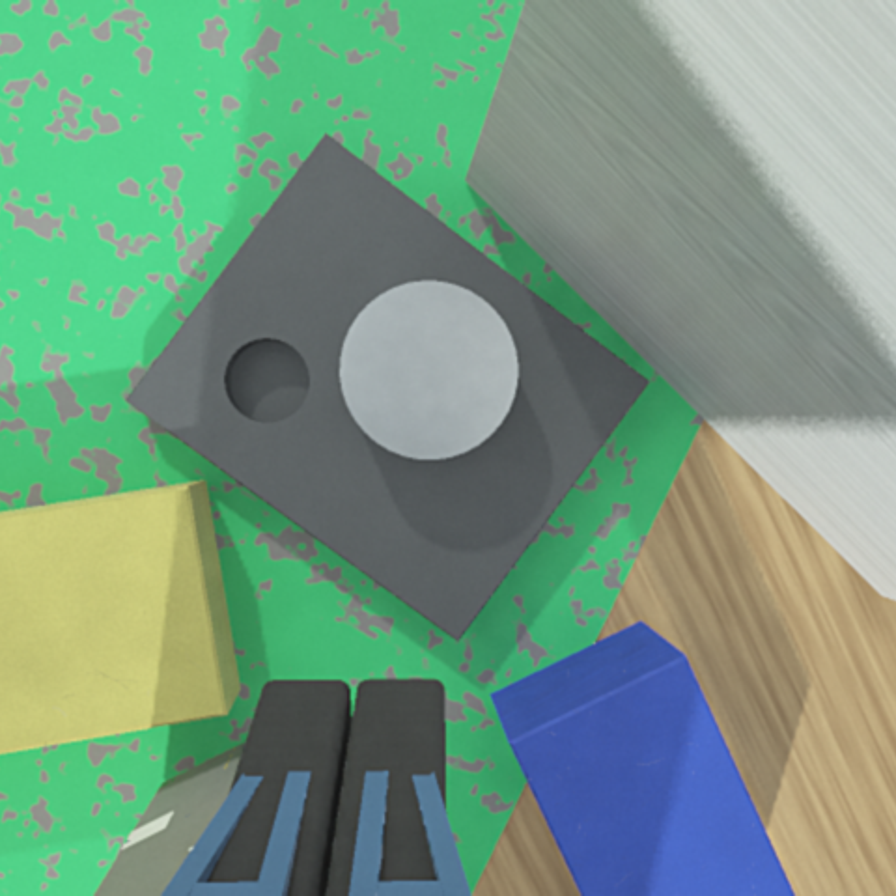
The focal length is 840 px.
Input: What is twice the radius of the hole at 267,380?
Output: 2.3cm
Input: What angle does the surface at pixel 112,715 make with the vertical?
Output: 90 deg
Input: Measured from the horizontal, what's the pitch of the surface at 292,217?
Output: 0 deg
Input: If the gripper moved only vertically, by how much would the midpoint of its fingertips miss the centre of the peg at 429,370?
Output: 4.9cm
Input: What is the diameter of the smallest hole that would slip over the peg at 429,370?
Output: 4.4cm
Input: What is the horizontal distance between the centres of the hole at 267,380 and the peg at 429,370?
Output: 4.2cm
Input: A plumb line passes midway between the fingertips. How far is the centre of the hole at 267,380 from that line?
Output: 5.3cm
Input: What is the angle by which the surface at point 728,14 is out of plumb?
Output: 0 deg
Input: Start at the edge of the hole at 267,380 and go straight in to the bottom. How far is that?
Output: 0.9cm
